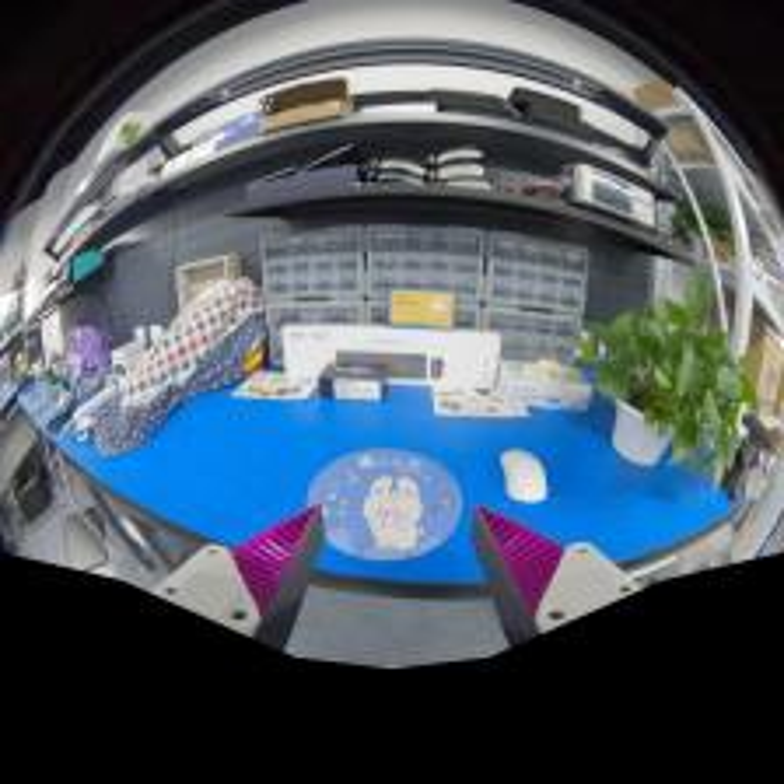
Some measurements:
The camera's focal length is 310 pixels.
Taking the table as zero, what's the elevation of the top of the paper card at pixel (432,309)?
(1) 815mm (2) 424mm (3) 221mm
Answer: 3
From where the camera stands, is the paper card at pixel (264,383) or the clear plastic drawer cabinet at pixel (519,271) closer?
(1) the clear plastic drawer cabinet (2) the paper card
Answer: 1
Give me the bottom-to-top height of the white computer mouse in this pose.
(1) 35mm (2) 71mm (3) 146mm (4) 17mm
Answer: 1
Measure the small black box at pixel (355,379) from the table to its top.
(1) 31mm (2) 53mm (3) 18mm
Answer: 2
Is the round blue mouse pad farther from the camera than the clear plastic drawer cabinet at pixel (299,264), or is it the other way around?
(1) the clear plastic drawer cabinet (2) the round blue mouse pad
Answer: 1
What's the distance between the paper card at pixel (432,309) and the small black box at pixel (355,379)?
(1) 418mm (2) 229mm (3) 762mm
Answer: 2
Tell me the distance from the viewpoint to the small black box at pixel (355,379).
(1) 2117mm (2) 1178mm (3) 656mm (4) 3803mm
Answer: 3
